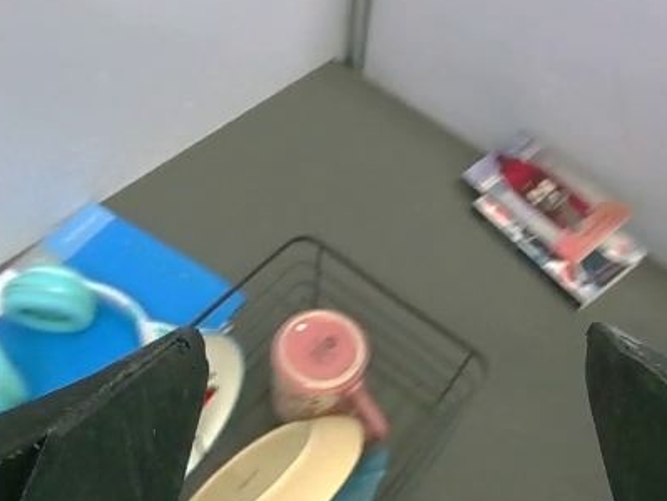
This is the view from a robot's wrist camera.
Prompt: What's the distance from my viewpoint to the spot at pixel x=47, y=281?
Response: 27.2 in

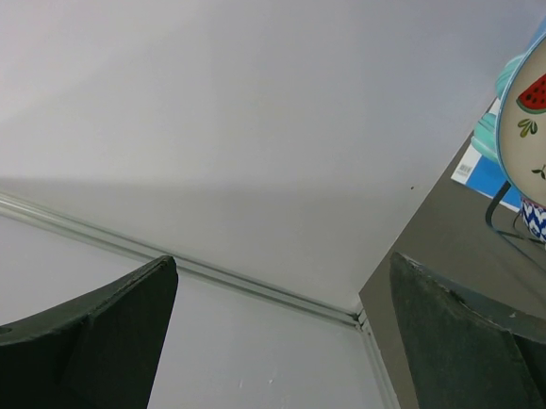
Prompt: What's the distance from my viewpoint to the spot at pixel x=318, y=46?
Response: 24.3 in

